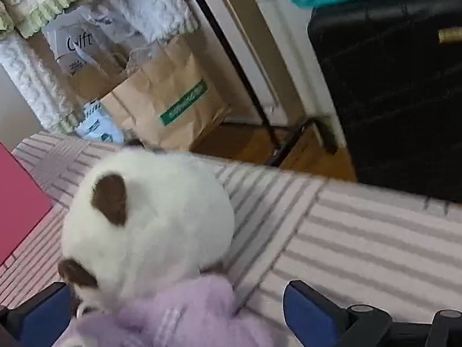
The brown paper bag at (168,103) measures 29 centimetres across.
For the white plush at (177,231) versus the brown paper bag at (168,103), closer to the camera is the white plush.
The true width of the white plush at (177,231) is 7 centimetres.
